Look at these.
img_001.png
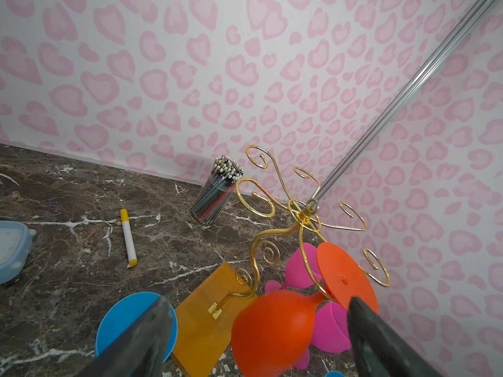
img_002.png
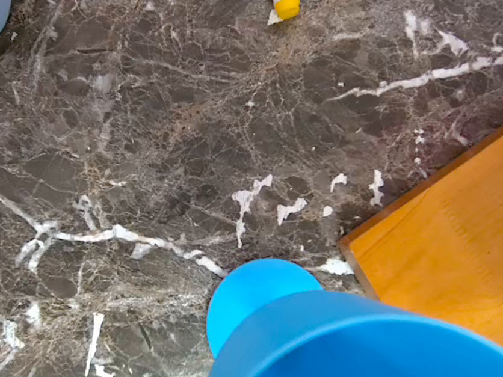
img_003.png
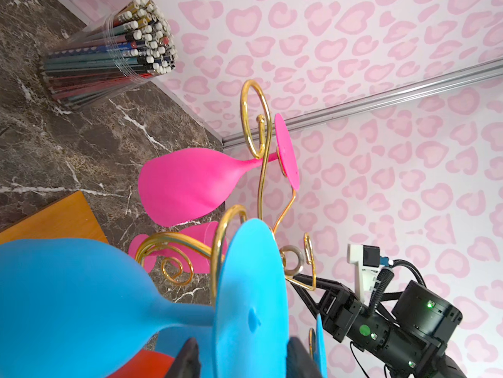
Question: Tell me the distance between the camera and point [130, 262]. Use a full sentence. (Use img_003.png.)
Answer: The depth of point [130, 262] is 14.4 cm.

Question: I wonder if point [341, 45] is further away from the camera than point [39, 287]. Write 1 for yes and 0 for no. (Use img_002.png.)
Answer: 1

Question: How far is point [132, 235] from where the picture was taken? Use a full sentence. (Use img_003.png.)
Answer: The estimated depth of point [132, 235] from the camera is 47.9 cm.

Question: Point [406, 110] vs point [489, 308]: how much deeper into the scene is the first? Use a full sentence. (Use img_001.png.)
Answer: From the viewpoint, point [406, 110] is farther than point [489, 308] by approximately 23.8 cm.

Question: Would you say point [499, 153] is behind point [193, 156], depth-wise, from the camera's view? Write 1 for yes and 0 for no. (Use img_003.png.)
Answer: 1

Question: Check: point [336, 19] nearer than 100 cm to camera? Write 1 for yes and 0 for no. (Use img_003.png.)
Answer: 1

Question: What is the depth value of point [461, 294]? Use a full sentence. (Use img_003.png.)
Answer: The picture puts point [461, 294] at a depth of 67.7 cm.

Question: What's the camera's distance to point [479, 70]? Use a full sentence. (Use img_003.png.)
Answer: The depth of point [479, 70] is 73.6 cm.

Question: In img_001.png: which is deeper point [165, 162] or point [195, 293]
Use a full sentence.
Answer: Between point [165, 162] and point [195, 293], the one lying at greater depth is point [165, 162].

